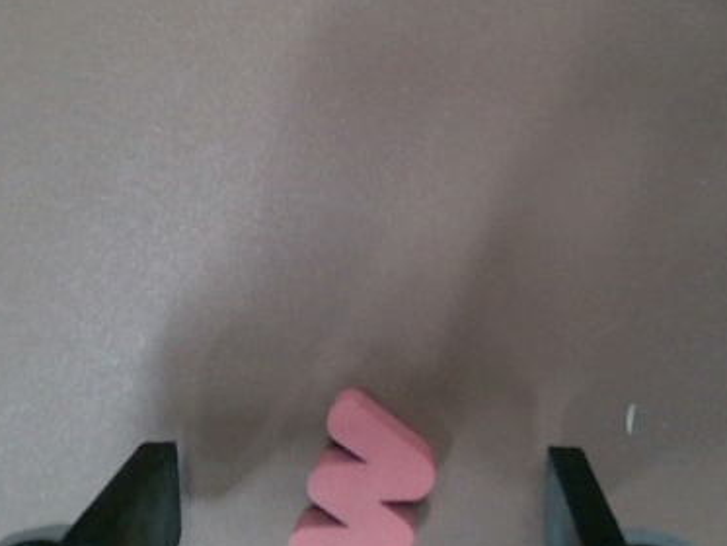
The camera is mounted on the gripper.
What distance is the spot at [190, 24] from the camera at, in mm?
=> 150 mm
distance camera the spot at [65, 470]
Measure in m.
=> 0.170 m
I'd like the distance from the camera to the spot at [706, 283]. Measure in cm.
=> 15.0 cm
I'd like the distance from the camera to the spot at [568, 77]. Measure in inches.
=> 5.7 in
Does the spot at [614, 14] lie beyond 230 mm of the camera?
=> No
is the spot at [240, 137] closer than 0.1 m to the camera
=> No
